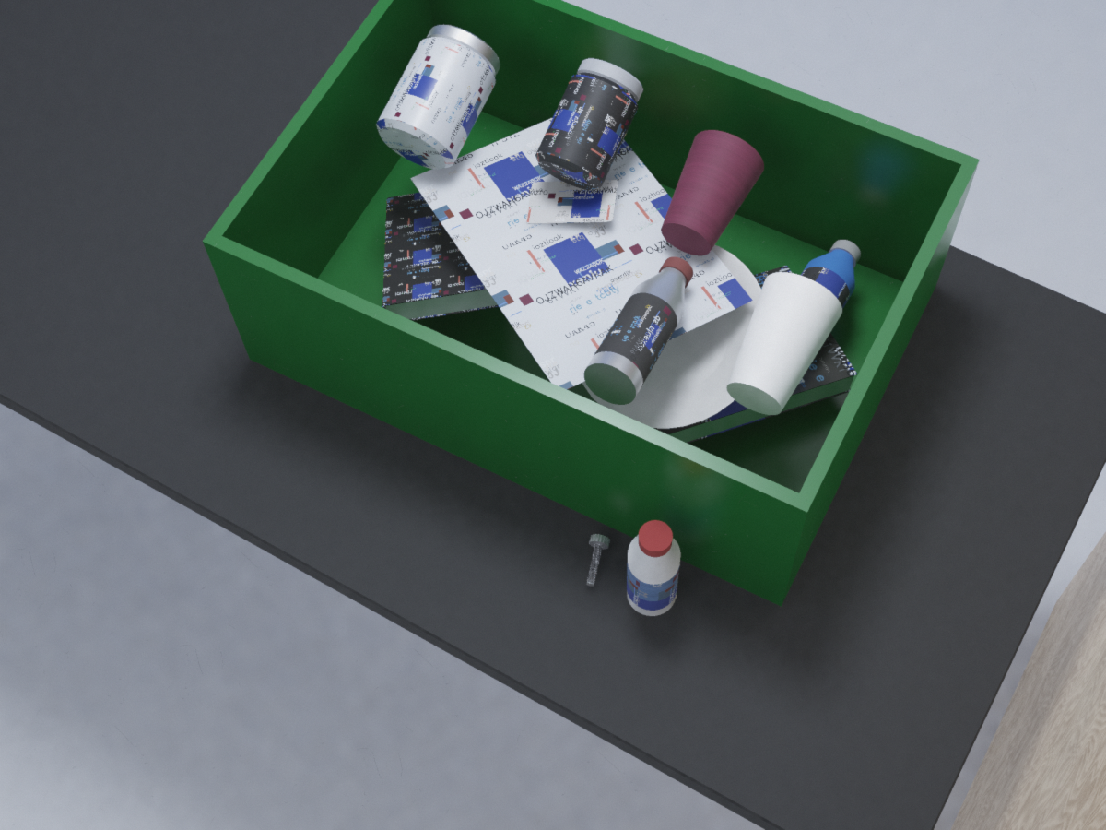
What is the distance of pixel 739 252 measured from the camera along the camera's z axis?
5.568 feet

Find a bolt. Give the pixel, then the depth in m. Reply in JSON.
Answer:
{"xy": [598, 546], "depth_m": 1.535}

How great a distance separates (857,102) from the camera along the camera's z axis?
2.657 m

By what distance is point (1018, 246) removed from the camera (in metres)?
2.517

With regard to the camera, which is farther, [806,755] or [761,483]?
[806,755]

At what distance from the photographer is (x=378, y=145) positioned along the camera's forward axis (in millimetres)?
1699

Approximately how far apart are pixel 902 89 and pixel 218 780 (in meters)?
1.551

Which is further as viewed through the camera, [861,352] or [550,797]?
[550,797]

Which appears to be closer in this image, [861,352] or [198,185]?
[861,352]

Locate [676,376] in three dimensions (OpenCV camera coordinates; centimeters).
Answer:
(11.9, -3.7, 152.7)

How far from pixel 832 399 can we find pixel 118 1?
0.967 m

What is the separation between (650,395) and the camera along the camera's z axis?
1526mm

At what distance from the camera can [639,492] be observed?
1455 mm

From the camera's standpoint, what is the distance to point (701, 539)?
1.475 m

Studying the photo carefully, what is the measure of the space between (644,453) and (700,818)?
35.51 inches

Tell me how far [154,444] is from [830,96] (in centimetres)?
147.3

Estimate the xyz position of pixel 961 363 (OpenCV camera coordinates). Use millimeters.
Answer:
(418, -52, 1631)

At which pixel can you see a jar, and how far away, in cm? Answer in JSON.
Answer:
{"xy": [439, 97], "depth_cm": 153.2}

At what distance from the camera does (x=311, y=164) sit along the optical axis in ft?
5.156
